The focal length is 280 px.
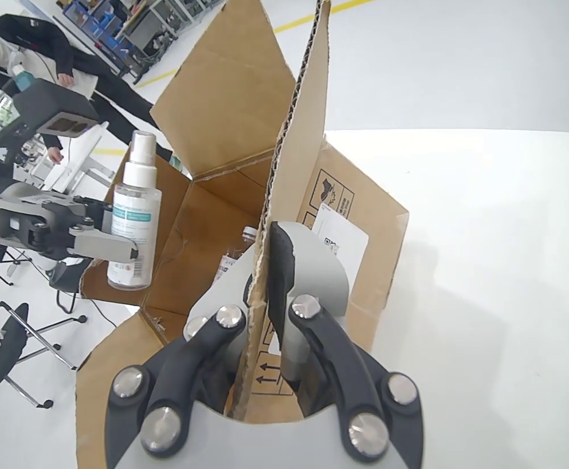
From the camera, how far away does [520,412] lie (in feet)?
0.844

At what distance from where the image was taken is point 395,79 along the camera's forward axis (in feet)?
4.644

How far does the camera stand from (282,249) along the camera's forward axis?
0.103 m

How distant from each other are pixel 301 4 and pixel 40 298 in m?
3.867

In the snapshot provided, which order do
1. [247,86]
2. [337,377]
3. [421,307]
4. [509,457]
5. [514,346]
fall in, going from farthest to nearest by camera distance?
[421,307], [514,346], [509,457], [247,86], [337,377]

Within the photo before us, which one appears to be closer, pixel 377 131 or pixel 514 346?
pixel 514 346

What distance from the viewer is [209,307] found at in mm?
90

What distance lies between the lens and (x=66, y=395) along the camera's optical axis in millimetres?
1688

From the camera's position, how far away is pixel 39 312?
100.24 inches

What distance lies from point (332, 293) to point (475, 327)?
316 mm

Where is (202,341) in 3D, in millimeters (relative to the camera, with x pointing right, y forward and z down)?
(-23, 75, 30)

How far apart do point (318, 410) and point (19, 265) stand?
499.8cm

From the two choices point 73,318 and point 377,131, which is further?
point 73,318

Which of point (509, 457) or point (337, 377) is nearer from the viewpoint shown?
point (337, 377)

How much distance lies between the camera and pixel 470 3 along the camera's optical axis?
1.376 m

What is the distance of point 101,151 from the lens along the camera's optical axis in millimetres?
3673

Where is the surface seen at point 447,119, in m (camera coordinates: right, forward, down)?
(0.682, 1.156, -0.480)

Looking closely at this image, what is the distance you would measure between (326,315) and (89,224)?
9.76 inches

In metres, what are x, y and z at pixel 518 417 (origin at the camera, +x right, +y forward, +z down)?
(0.235, 0.256, 0.183)

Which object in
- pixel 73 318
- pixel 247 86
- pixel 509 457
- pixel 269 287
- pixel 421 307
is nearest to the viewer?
pixel 269 287

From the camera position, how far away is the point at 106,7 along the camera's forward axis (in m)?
4.132

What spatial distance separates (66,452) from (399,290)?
2180 mm

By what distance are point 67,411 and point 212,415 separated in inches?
92.90
